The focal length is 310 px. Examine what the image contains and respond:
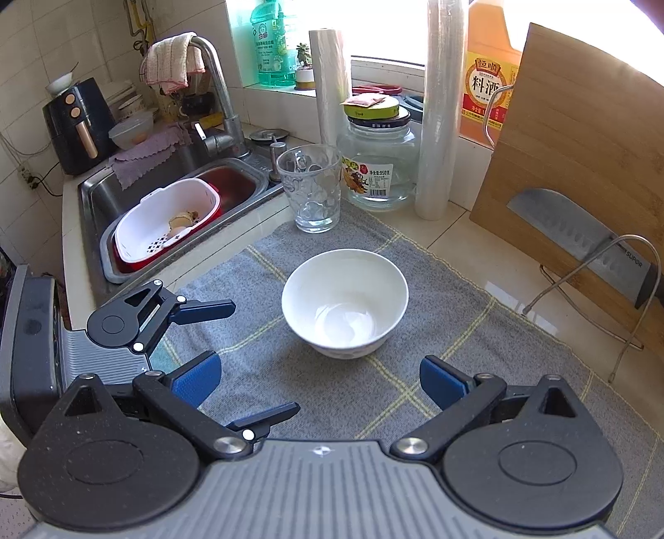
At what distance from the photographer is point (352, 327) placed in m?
0.302

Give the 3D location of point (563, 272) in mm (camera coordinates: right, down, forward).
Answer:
(251, -11, 251)

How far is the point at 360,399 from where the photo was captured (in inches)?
10.17

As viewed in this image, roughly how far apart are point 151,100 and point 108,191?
477 mm

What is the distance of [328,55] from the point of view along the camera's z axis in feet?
1.139

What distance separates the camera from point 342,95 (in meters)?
0.394

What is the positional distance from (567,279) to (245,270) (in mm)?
369

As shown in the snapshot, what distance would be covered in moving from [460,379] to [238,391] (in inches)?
8.75

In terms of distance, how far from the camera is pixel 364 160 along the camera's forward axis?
373 mm

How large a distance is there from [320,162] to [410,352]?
0.848ft

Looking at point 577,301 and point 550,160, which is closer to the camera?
point 550,160

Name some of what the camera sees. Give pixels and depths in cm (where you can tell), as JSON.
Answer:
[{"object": "glass", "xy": [309, 189]}, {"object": "grey towel", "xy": [436, 299], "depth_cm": 31.8}]

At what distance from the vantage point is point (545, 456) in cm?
4.0

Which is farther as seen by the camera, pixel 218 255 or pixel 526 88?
pixel 218 255

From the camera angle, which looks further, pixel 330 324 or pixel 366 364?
pixel 330 324

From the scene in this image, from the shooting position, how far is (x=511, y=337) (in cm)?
27.8

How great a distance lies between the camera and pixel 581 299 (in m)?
0.291

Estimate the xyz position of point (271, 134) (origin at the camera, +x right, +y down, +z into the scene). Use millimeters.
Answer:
(-109, -327, 625)
